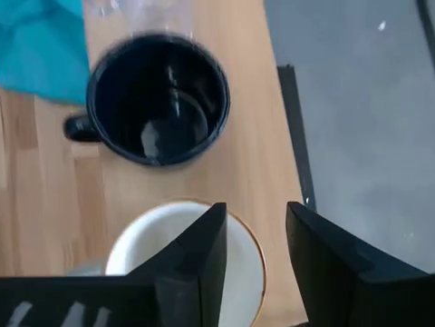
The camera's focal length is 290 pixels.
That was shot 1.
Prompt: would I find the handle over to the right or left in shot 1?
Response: left

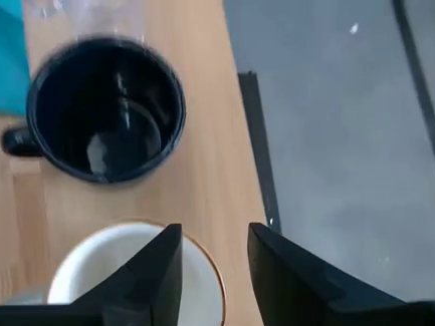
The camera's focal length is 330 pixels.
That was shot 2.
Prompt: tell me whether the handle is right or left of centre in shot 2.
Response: left

